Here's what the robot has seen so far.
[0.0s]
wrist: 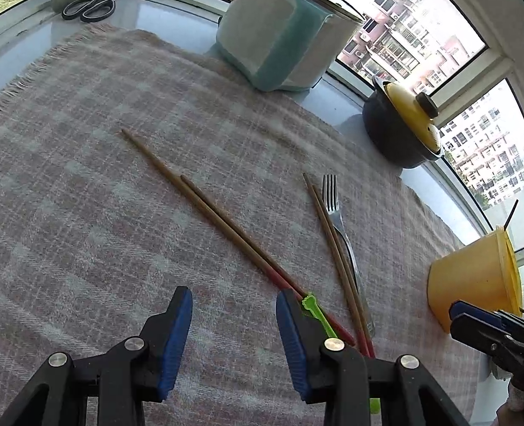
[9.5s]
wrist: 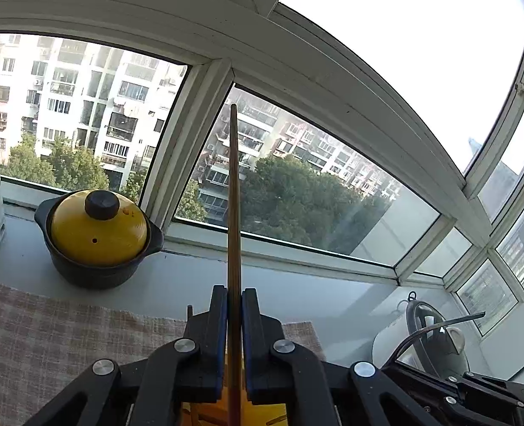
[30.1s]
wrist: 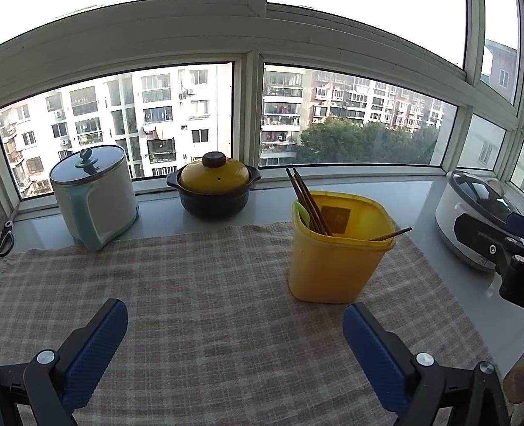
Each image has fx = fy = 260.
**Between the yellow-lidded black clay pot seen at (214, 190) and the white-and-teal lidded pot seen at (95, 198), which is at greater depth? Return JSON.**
{"value": "yellow-lidded black clay pot"}

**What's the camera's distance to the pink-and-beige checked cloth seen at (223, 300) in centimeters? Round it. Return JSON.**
{"value_cm": 38}

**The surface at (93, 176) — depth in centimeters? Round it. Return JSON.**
{"value_cm": 38}

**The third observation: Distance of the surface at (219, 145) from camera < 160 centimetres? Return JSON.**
{"value": true}

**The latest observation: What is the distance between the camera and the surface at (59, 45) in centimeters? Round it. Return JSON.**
{"value_cm": 32}

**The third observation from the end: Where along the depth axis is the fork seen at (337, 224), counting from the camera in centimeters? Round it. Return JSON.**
{"value_cm": 27}

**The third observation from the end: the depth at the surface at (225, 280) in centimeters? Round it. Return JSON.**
{"value_cm": 19}

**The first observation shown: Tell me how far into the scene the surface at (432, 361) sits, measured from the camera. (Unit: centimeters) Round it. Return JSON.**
{"value_cm": 28}

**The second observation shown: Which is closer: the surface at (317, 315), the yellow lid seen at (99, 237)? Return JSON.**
{"value": "yellow lid seen at (99, 237)"}

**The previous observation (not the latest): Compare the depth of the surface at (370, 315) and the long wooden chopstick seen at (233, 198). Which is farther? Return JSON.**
{"value": "surface at (370, 315)"}

